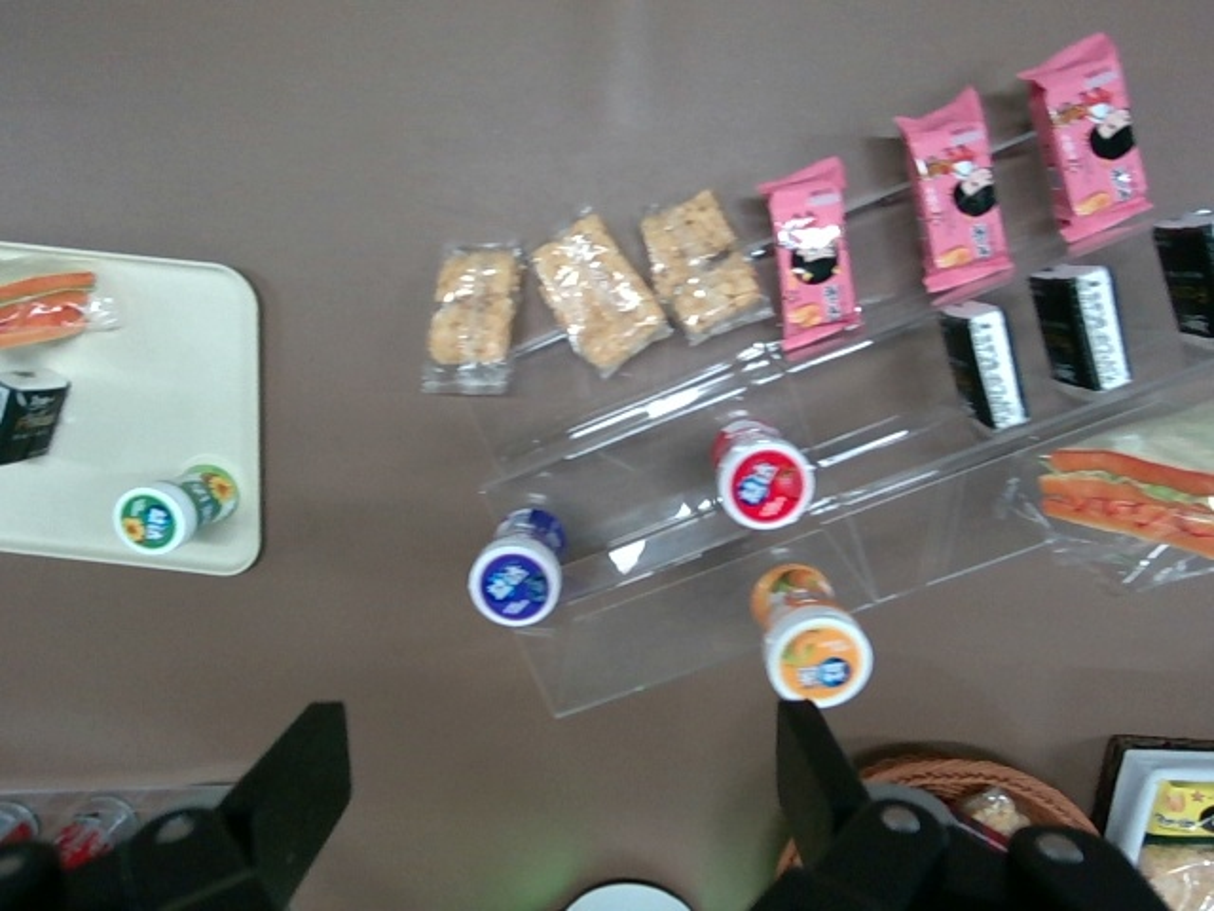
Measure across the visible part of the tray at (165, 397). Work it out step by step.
Actual size ≈ 26.9 cm
Edge pixels: (130, 257), (130, 564)
Size in the image = 564 - 257 = 307 px
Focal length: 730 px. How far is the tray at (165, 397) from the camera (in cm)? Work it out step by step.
Depth = focal length × actual size / size in the image = 730 × 26.9 / 307 = 64.0 cm
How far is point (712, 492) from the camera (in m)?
0.612
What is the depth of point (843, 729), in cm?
66.2
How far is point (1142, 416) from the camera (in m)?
0.444
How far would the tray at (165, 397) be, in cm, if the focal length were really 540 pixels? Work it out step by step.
Depth = focal length × actual size / size in the image = 540 × 26.9 / 307 = 47.3 cm
